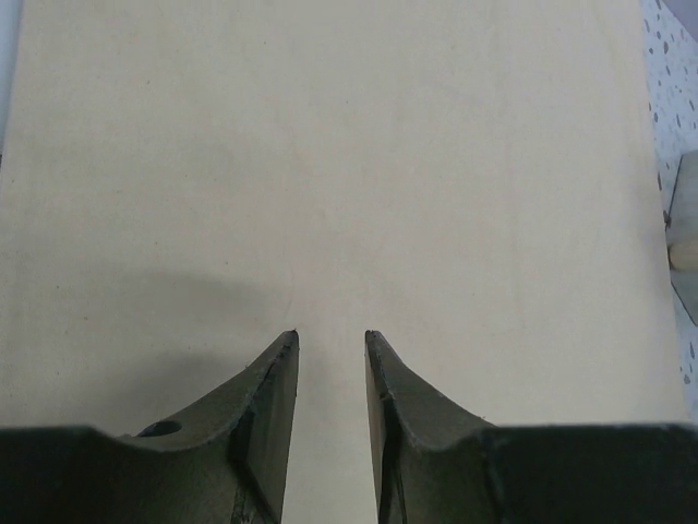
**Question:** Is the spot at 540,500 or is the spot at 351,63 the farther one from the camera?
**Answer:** spot at 351,63

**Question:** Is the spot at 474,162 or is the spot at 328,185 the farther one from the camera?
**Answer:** spot at 474,162

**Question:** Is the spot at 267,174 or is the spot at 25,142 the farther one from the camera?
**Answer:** spot at 267,174

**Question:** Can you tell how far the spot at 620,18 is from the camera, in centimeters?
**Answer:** 52

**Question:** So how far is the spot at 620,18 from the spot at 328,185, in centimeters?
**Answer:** 51

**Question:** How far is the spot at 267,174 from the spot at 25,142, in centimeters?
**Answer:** 9

